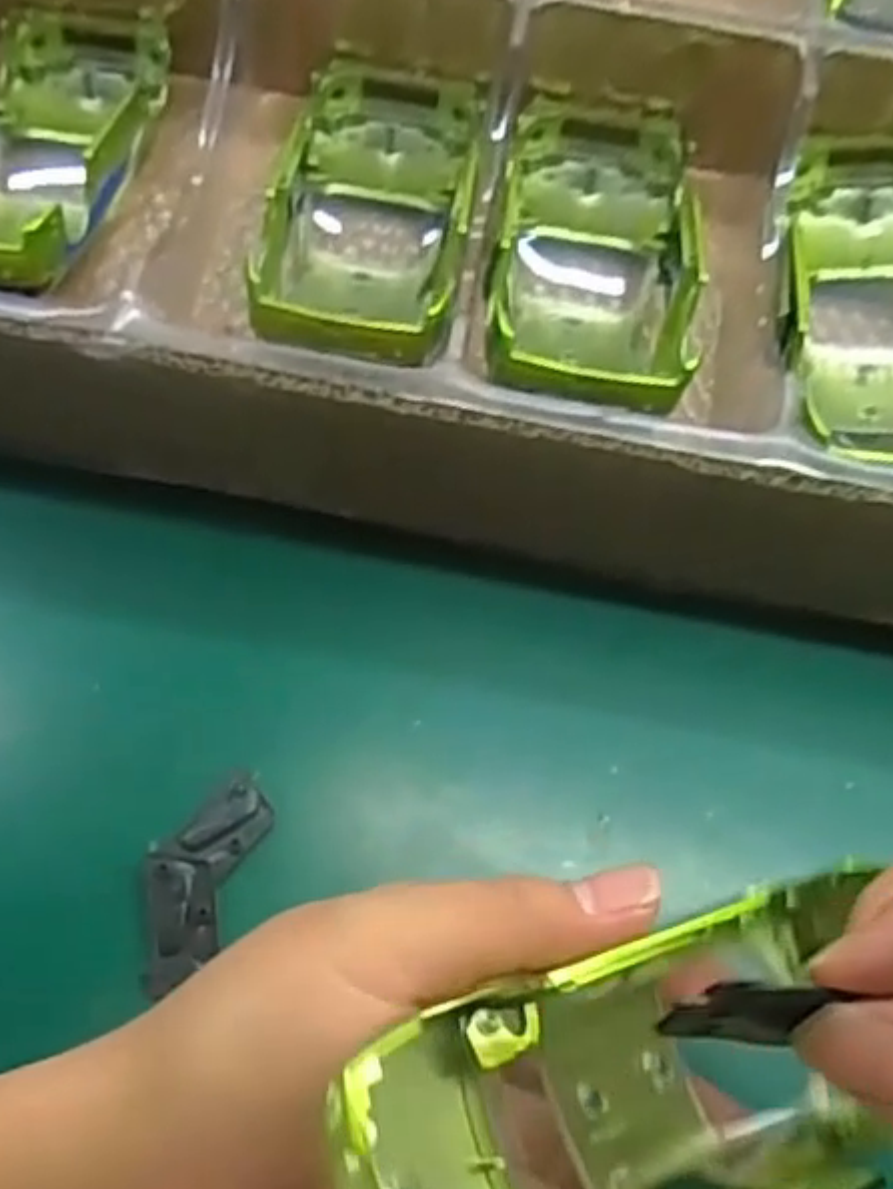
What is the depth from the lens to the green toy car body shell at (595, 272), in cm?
32.4
